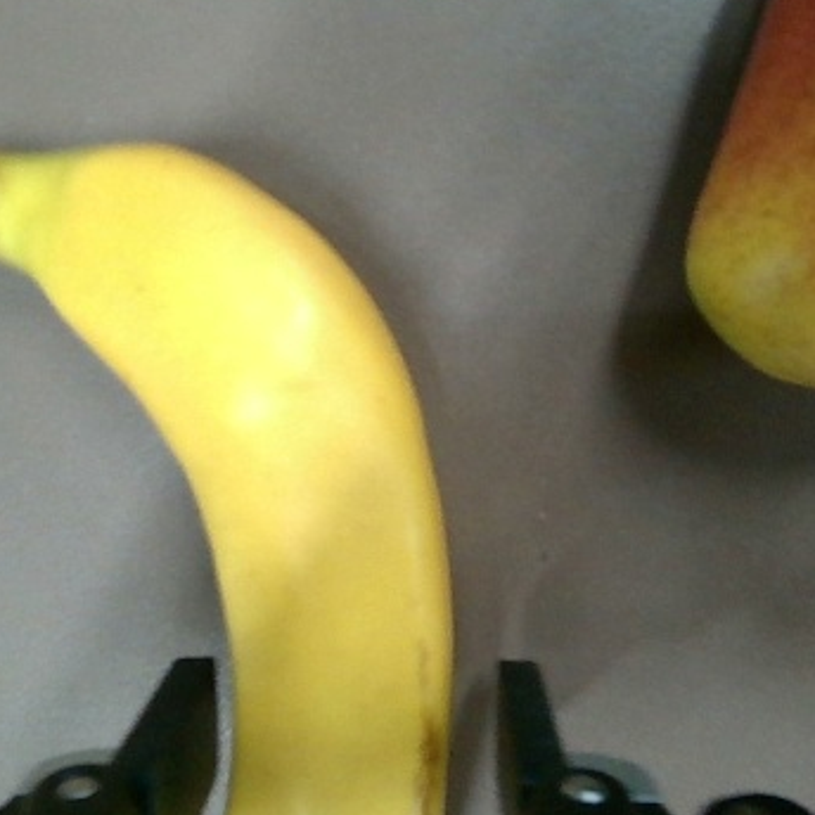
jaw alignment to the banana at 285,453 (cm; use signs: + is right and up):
-0.8, 5.6
